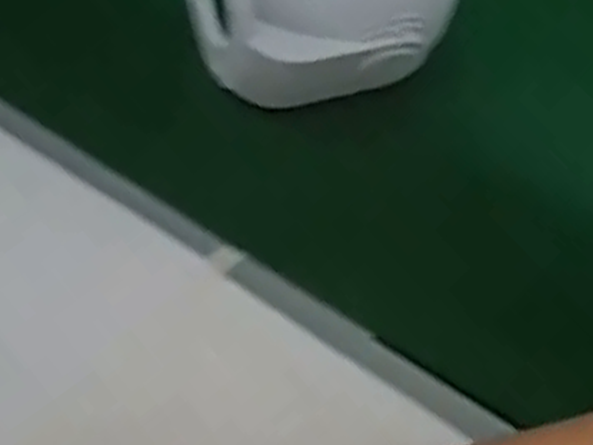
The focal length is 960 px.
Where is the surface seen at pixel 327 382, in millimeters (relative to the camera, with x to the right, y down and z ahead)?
(13, 65, 396)

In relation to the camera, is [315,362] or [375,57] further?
[375,57]

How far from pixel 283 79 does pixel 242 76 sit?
20 mm

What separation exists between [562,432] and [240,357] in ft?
0.52

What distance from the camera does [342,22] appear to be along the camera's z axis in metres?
0.42

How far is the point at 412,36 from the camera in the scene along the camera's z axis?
0.44 metres

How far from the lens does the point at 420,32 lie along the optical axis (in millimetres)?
443

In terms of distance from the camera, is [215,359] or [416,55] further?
[416,55]

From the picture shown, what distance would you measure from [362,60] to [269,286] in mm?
113

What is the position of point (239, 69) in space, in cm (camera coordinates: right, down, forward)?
(-2.6, -7.0, 43.7)

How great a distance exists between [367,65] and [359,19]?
2.4 centimetres

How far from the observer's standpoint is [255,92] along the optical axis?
0.44 m

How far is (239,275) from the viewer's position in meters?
0.41

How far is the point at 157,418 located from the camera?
1.293 feet

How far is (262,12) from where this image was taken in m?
0.42

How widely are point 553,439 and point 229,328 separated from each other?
16.2cm

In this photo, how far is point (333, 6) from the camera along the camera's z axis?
0.42 m

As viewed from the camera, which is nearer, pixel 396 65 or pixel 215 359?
pixel 215 359

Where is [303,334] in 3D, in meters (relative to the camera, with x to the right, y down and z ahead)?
(0.003, 0.046, 0.398)

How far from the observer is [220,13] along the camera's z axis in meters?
0.45
